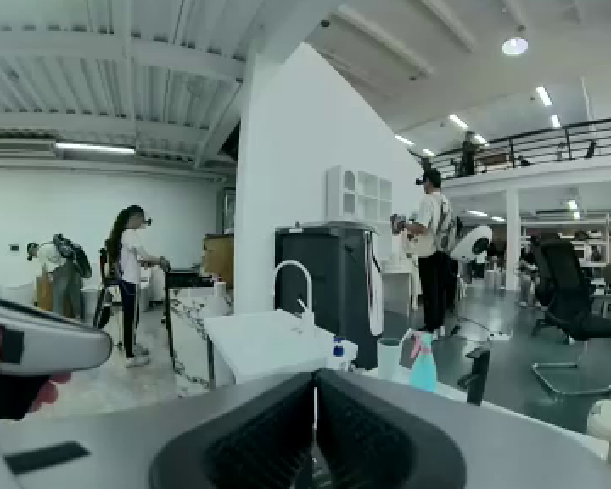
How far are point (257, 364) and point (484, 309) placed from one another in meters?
3.291

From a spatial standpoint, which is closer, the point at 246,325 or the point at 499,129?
the point at 246,325

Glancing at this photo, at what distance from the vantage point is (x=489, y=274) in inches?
171.47

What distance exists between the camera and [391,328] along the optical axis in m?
2.361

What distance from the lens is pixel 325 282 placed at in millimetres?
1478

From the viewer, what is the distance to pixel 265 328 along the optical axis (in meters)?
1.148

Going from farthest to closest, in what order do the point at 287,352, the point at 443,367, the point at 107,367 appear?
the point at 107,367 > the point at 443,367 > the point at 287,352

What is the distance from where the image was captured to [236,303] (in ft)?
5.502

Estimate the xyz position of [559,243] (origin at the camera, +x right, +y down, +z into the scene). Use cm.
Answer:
(147.0, -1.9, 109.6)

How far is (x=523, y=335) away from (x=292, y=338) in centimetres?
234.9

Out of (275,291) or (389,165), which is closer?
(275,291)

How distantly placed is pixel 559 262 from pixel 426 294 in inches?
45.35

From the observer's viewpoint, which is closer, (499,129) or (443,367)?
(443,367)

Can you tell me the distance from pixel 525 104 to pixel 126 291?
7.800 metres

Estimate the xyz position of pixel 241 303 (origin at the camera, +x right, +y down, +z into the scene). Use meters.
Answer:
(-0.419, 0.381, 1.637)

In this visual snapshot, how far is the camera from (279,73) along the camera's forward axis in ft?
5.537

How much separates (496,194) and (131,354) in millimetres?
6128

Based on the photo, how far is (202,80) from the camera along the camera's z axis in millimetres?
2169

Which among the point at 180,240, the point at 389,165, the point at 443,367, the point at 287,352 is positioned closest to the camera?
the point at 287,352

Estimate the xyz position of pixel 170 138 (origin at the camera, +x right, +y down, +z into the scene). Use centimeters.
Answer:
(-180.3, -141.3, 311.1)

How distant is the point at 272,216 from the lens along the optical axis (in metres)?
1.729

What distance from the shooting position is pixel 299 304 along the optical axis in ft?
5.121

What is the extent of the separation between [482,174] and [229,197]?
182.45 inches
